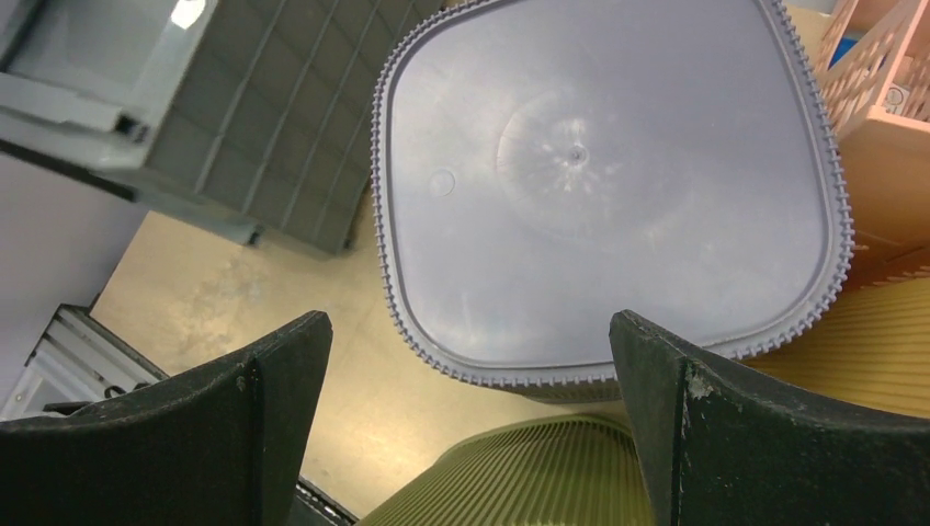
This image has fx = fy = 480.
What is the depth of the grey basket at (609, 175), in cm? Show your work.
Physical size: about 19.9 cm
Edges: (375, 200), (847, 200)
Size in the image = 847 - 375 = 472 px
Distance = focal length * physical size / size in the image = 480 * 19.9 / 472 = 20.2 cm
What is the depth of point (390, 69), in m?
0.246
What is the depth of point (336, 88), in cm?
48.1
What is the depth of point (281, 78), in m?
0.412
